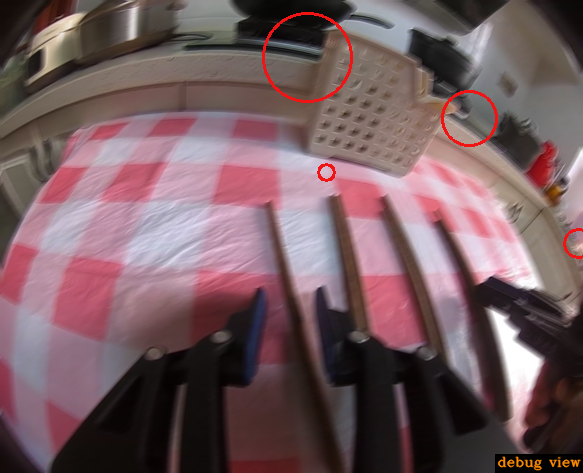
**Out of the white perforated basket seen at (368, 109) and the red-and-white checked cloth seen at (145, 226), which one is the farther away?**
the white perforated basket

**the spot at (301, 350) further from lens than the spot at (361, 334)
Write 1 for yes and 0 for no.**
1

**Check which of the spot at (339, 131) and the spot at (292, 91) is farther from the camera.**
the spot at (292, 91)

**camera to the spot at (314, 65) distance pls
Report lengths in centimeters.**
about 21.9 centimeters

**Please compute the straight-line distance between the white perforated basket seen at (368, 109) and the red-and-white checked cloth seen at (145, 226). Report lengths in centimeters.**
about 23.2 centimeters

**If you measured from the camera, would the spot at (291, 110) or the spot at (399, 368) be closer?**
the spot at (399, 368)

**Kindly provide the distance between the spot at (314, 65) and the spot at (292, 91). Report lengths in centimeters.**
about 5.2 centimeters

